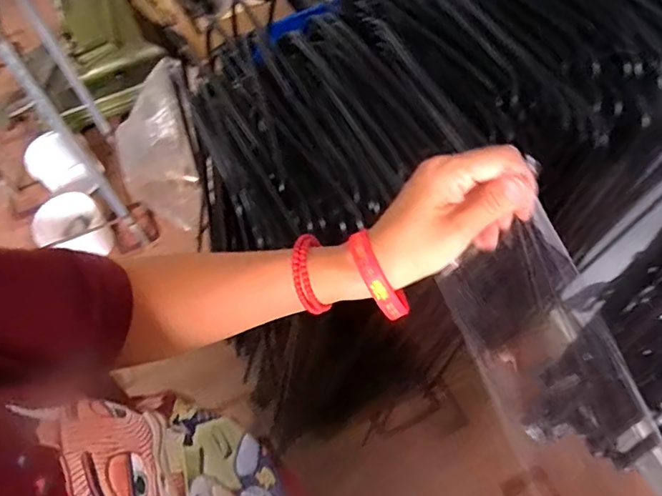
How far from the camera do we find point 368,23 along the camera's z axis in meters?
0.732

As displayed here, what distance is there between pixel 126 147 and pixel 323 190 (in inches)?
45.20

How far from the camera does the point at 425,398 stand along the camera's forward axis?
127.1 cm

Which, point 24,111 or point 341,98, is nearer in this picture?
point 341,98

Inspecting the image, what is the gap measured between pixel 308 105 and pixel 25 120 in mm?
1504

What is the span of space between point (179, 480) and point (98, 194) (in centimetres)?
155.4

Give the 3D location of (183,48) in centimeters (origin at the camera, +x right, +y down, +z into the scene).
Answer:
(-57.1, -77.3, 196.5)

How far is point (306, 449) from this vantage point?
129.0cm

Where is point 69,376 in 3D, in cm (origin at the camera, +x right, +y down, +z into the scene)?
(-13.5, 6.6, 26.2)

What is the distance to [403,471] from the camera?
1.235m

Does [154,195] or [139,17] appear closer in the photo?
[154,195]

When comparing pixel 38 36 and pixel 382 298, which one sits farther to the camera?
pixel 38 36

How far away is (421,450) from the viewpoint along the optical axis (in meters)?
1.242

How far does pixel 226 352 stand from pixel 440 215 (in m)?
1.141

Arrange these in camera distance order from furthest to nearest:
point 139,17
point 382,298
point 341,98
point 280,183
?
point 139,17 → point 341,98 → point 280,183 → point 382,298

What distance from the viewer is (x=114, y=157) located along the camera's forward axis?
174.0 centimetres

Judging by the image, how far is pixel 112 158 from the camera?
68.20 inches

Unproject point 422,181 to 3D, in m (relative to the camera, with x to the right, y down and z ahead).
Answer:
(0.052, -0.038, 0.289)

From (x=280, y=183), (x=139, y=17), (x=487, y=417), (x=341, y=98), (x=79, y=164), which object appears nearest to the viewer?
(x=280, y=183)

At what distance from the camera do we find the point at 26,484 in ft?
0.623

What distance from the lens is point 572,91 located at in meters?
0.719

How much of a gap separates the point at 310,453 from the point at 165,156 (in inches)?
36.97

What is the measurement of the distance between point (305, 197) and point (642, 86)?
479mm
